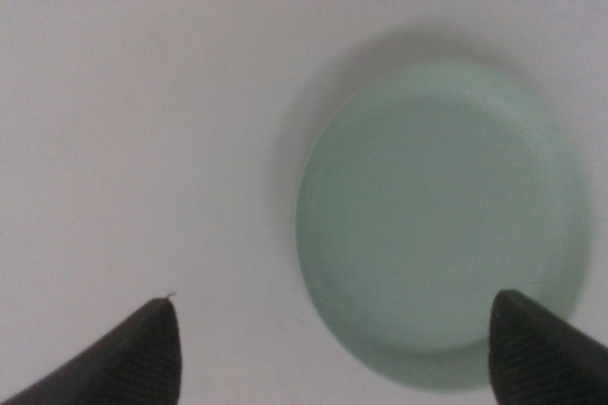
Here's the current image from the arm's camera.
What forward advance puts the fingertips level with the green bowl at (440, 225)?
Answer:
18.7 cm.
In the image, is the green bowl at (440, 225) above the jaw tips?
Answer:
Yes.
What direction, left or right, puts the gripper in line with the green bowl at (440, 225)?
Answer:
Right.
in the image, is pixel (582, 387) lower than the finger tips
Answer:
Yes.
